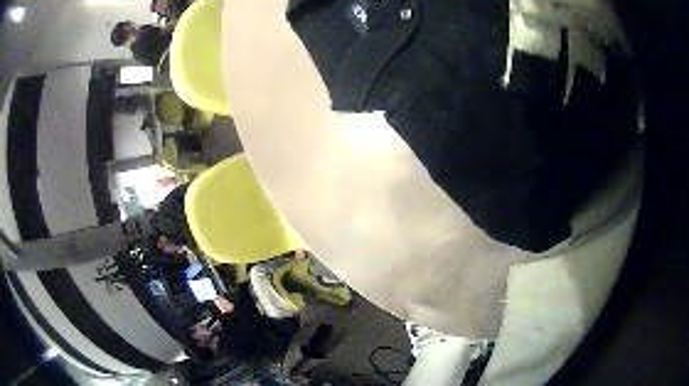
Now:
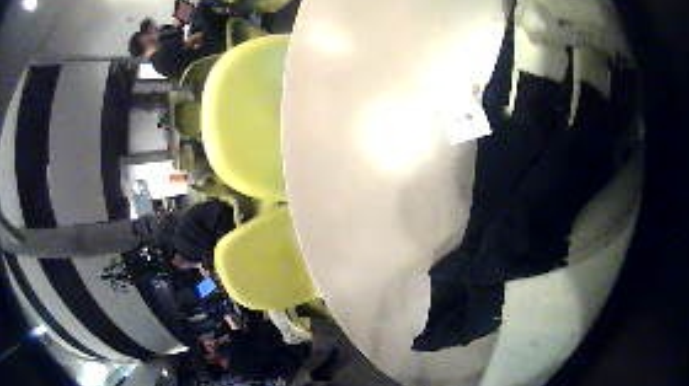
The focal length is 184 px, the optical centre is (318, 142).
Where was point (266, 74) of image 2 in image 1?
[221, 15]
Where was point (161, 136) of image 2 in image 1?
[145, 140]
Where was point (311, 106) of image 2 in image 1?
out of view
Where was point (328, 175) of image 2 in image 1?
[244, 31]
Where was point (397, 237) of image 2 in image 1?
[280, 35]
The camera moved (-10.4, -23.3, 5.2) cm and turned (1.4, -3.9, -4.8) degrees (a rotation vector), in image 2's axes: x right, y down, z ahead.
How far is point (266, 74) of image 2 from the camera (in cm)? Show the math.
Match in image 1: (221, 15)
Lens distortion: too large to triangulate
Depth by eye ≈ 42.0 cm
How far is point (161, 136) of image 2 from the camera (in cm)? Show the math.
Match in image 1: (145, 140)
Lens distortion: too large to triangulate
Depth by eye ≈ 558.7 cm
